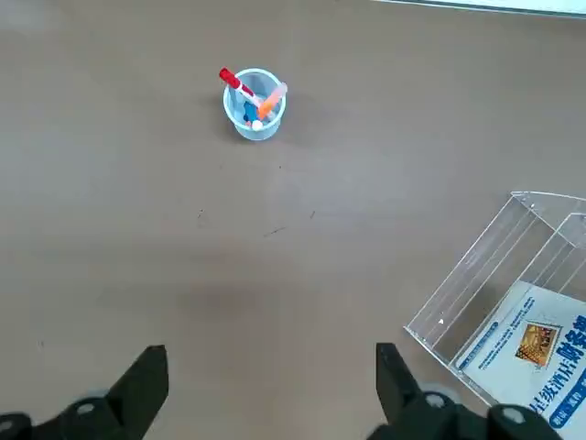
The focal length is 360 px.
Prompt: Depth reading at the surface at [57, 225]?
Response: around 60.6 cm

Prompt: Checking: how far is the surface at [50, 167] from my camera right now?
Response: around 60.1 cm

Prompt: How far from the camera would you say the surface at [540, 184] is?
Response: around 63.0 cm

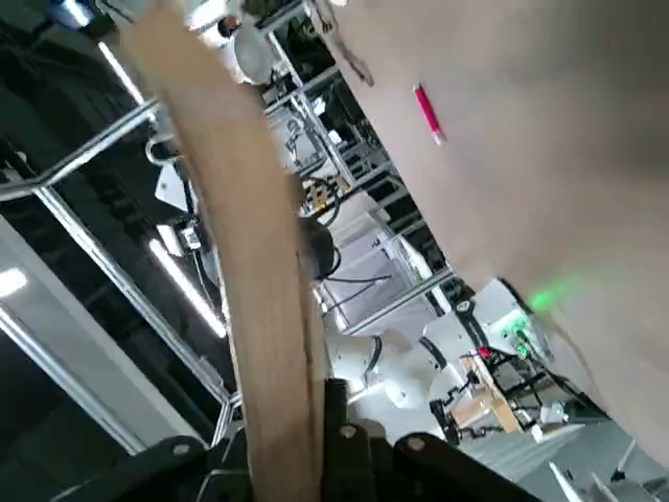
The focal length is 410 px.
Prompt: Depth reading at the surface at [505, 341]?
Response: around 103.2 cm

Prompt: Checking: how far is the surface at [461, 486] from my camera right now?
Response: around 8.5 cm

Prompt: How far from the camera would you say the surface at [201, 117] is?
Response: around 9.0 cm

